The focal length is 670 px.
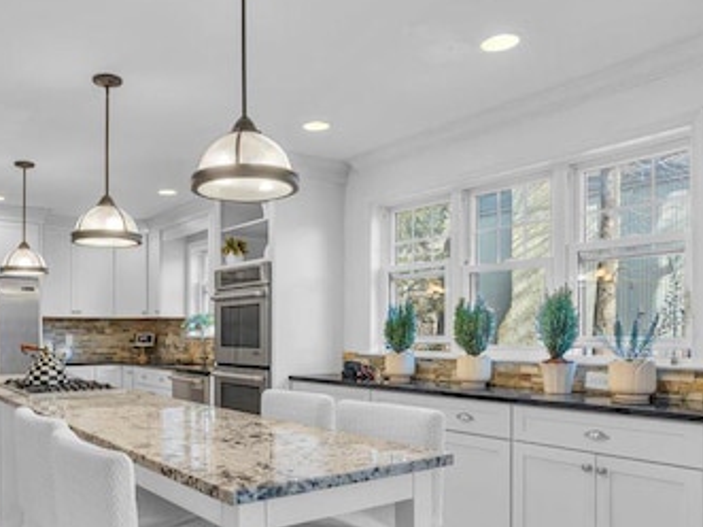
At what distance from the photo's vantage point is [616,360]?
333 cm

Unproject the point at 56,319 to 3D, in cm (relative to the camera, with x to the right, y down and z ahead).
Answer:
(-320, 60, 683)

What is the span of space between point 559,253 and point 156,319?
482 cm

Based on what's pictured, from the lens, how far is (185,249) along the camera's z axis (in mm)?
6783

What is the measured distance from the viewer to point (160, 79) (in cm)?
327

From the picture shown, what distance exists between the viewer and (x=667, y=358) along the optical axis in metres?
3.36

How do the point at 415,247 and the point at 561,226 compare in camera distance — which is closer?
the point at 561,226

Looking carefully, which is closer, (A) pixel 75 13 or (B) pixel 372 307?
(A) pixel 75 13

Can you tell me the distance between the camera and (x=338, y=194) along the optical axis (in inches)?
195

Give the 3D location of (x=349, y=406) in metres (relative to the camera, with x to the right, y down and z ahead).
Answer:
(-0.01, 0.53, 2.45)

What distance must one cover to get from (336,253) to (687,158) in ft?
7.24

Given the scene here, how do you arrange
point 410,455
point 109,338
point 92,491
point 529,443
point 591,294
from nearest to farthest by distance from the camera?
1. point 92,491
2. point 410,455
3. point 529,443
4. point 591,294
5. point 109,338

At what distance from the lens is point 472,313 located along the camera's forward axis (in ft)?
12.9

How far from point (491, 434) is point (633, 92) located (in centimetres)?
175

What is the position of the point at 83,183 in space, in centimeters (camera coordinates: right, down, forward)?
(-221, -66, 533)

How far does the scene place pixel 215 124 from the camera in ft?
13.1

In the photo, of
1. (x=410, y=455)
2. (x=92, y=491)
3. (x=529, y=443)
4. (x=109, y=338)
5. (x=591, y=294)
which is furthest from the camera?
(x=109, y=338)

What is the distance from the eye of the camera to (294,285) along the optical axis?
15.1 ft

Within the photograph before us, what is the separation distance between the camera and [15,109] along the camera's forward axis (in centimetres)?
353

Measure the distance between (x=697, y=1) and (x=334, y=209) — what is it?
8.34 feet

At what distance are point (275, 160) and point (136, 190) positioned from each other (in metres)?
3.86

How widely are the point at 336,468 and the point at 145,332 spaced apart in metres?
6.29

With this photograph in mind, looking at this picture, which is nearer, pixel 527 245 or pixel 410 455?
pixel 410 455
